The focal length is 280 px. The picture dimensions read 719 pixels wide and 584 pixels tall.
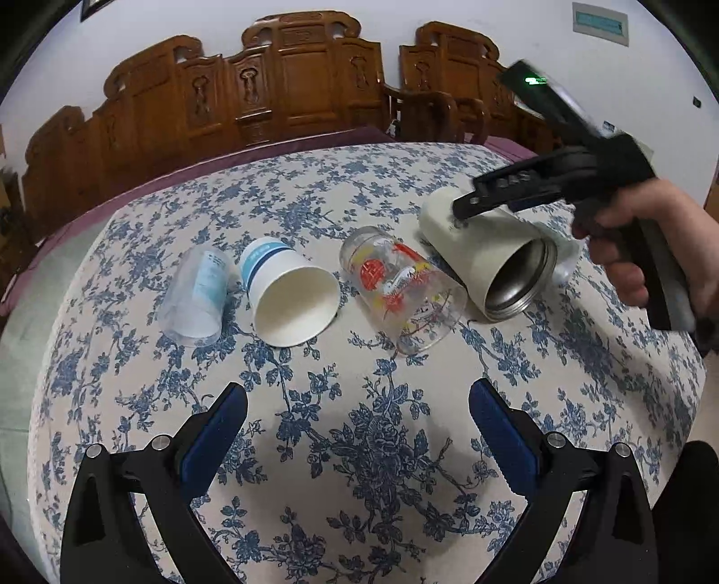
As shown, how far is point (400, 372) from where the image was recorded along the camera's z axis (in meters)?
0.205

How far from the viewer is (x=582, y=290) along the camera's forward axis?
10.41 inches

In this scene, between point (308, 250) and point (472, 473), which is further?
point (308, 250)

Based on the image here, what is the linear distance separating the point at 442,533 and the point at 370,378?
126mm

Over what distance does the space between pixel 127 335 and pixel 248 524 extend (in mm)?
231

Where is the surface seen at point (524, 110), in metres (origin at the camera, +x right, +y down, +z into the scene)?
(0.914, -1.078, 1.035)

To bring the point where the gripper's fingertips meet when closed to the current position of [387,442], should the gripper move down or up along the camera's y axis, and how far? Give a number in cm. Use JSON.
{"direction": "down", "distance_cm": 5.8}

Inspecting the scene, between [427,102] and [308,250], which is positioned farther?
[427,102]

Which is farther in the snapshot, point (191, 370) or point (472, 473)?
point (191, 370)

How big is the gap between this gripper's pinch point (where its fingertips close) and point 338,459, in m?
0.075

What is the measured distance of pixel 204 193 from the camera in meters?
0.427

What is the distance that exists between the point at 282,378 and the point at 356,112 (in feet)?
4.052

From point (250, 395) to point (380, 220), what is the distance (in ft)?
0.843

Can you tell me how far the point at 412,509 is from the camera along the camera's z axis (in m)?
0.138

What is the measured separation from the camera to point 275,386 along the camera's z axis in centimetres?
19.7

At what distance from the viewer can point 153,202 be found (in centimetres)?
43.0

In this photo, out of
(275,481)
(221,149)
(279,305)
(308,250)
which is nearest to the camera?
(275,481)

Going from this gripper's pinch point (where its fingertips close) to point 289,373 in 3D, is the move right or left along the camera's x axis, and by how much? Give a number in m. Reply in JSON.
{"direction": "left", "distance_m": 0.054}

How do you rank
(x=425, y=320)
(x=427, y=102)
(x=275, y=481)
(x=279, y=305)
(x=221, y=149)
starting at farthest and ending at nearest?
(x=221, y=149) → (x=427, y=102) → (x=425, y=320) → (x=279, y=305) → (x=275, y=481)

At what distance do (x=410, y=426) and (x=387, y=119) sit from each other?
124.5 centimetres

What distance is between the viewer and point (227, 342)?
0.725 feet

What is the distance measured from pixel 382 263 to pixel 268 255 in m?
0.089

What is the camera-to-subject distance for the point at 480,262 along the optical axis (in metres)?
0.202

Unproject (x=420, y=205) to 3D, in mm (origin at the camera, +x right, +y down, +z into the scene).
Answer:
(89, -144, 374)

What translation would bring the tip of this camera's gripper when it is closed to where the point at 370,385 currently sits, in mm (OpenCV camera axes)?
(9, 25, 68)

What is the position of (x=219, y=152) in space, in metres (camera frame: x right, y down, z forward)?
(-0.607, -0.660, 0.955)

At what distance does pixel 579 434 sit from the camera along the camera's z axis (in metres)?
0.156
